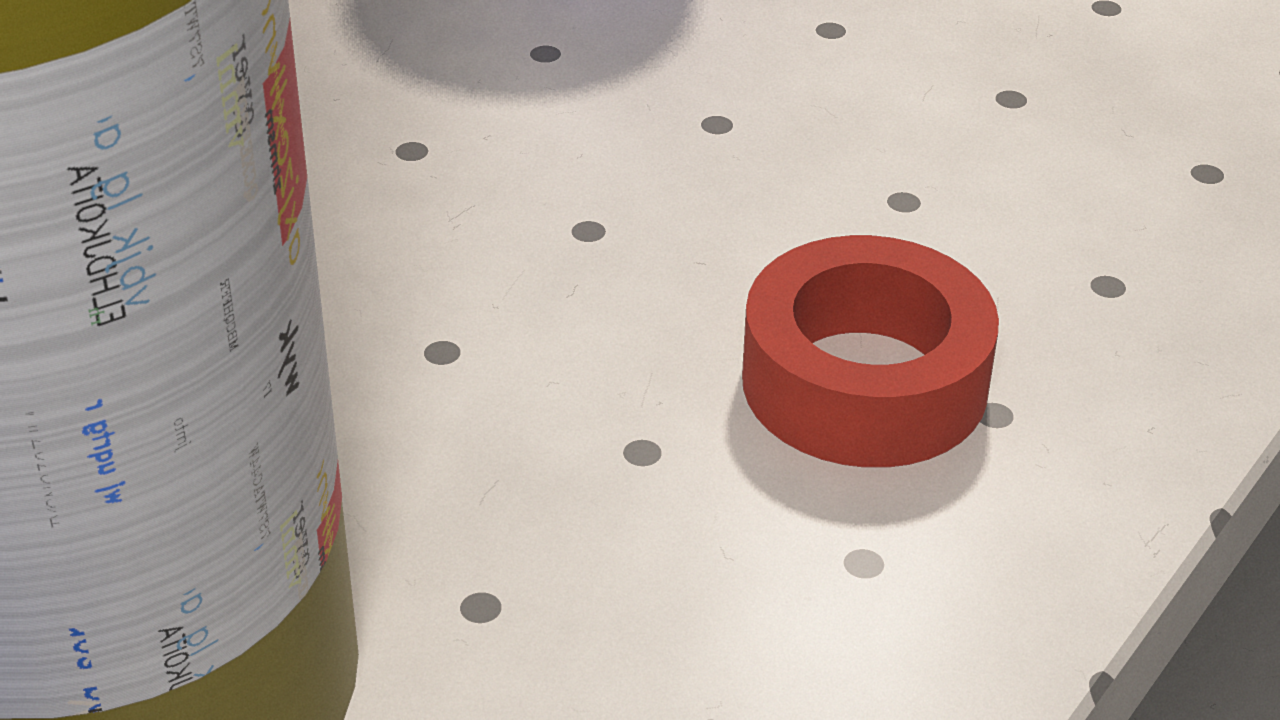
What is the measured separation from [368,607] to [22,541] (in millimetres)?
105

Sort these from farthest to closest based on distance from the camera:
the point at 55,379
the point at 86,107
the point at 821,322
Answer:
1. the point at 821,322
2. the point at 55,379
3. the point at 86,107

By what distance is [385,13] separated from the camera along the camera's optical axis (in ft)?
1.837

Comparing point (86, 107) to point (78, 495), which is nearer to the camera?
point (86, 107)

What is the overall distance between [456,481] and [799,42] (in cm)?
17.6

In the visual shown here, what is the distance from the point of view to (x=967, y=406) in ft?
1.428

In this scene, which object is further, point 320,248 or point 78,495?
point 320,248

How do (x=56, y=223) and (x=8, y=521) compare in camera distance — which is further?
(x=8, y=521)

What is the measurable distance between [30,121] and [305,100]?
26.5cm

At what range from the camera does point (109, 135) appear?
0.274 m

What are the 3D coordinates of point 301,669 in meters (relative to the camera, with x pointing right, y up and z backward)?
(-0.056, -0.051, -0.362)

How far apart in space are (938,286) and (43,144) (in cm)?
22.5

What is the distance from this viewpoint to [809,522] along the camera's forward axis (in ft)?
1.392

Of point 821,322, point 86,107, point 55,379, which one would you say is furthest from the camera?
point 821,322

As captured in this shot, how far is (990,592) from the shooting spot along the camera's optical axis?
1.348ft

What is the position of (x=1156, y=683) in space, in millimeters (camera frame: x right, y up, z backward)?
(290, -181, -1229)

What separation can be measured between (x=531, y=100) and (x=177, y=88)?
0.256 metres

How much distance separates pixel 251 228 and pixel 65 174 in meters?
0.035

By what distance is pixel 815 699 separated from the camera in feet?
1.282

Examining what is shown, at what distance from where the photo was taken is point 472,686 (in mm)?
392

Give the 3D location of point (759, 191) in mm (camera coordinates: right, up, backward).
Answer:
(27, 39, -505)

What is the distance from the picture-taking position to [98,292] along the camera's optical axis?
0.287 m

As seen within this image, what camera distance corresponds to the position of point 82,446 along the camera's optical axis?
30.2 centimetres
